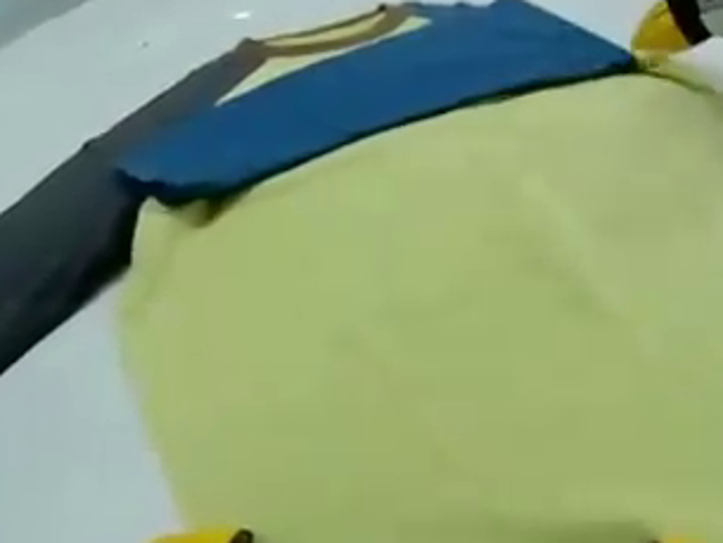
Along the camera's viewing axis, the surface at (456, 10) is 36.8 centimetres out.
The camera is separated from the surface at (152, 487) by 13.3 centimetres.
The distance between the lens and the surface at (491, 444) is 12.9 centimetres.
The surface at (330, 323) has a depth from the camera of 16.6 centimetres.
